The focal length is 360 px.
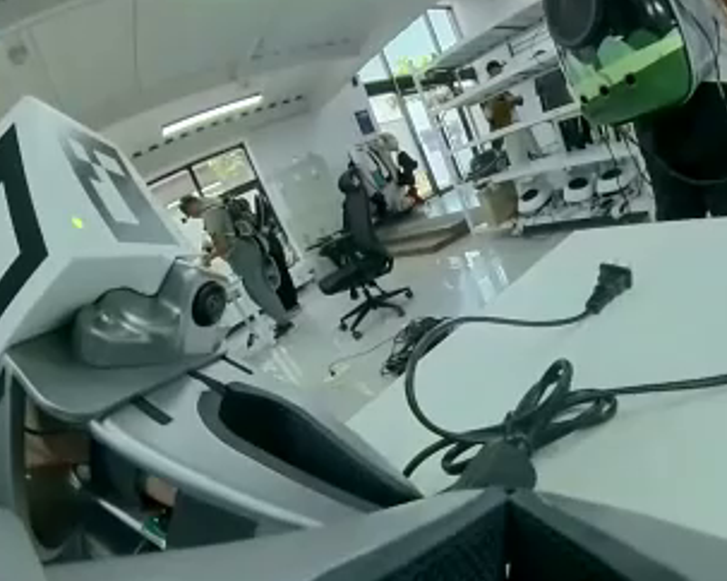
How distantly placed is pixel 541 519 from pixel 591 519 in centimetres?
1.3

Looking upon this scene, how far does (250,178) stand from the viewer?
537.9 centimetres

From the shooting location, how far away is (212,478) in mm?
93

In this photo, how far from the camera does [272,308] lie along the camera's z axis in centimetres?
413.4

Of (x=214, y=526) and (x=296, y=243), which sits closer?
(x=214, y=526)

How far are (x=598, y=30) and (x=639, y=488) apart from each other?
777 mm

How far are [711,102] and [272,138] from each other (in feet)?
18.141

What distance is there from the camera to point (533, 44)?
2699mm

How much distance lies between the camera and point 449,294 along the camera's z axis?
2.895 metres

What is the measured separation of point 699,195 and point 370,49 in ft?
14.997

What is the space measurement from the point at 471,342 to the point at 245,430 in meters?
0.196

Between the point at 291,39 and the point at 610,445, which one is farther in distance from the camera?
the point at 291,39

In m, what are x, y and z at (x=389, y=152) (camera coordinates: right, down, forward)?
(0.302, -1.981, 5.176)

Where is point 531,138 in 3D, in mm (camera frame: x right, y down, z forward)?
(1701, -1704, 3472)

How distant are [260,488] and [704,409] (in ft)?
0.582

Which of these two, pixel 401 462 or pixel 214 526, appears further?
pixel 401 462

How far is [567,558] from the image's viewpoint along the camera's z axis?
58 mm

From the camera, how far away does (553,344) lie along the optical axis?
0.719ft

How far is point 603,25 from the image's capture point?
1.614 ft

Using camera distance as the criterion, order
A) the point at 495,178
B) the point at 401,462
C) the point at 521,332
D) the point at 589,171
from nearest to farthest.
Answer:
the point at 401,462
the point at 521,332
the point at 589,171
the point at 495,178

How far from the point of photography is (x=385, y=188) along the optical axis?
17.128 feet

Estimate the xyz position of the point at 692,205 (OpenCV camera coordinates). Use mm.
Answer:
(865, -260, 699)

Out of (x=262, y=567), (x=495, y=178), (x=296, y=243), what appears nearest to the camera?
(x=262, y=567)
